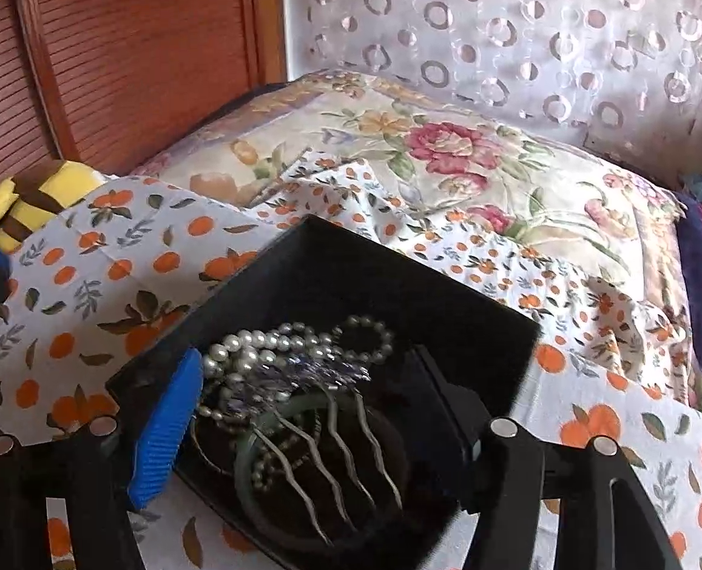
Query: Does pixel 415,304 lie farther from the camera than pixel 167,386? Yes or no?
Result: Yes.
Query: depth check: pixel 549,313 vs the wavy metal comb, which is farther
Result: pixel 549,313
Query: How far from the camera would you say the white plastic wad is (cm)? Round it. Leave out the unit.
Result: No white plastic wad in view.
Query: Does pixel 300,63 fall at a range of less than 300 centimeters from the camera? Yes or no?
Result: Yes.
